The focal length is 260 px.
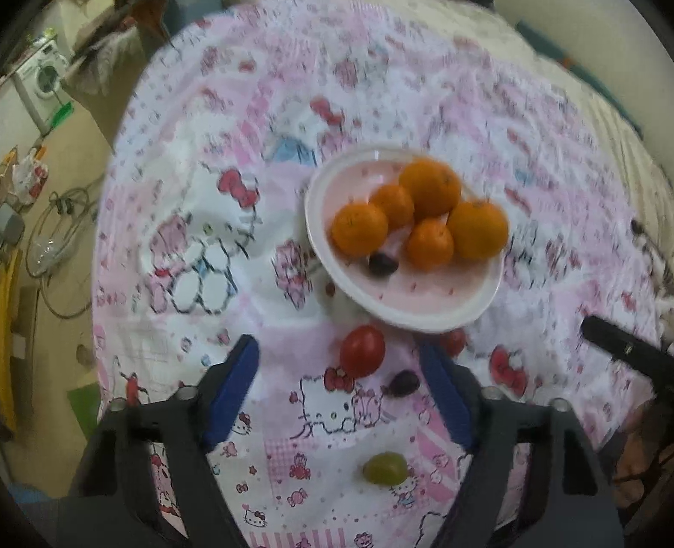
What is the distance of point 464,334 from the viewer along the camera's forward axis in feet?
0.699

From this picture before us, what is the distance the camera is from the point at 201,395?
6.9 centimetres

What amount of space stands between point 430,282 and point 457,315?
4.3cm

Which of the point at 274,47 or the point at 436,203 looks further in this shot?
the point at 274,47

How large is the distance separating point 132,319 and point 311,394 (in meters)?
0.163

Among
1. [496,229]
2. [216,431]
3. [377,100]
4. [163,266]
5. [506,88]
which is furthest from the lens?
[506,88]

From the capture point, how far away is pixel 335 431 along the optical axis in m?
0.168

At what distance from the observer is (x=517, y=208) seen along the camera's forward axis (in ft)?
0.858

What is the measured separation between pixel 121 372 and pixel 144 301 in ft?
0.249

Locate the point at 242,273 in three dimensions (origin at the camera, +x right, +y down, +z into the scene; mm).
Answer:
(-73, -1, 195)

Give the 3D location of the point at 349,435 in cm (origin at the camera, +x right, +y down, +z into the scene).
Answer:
(0.9, 11.9, 16.8)

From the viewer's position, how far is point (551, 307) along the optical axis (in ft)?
0.753

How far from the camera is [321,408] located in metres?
0.175

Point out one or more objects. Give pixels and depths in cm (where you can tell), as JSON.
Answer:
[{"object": "sheet", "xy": [200, 236], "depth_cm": 19.5}, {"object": "tomato", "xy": [363, 351], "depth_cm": 17.7}, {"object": "dark grape", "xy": [404, 383], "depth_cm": 18.3}, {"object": "washing machine", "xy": [44, 78]}, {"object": "green grape", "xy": [385, 468], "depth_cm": 14.5}]

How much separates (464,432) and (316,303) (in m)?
0.148

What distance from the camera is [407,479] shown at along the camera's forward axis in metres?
0.156

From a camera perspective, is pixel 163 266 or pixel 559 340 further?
pixel 559 340

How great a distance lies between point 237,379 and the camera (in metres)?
0.084
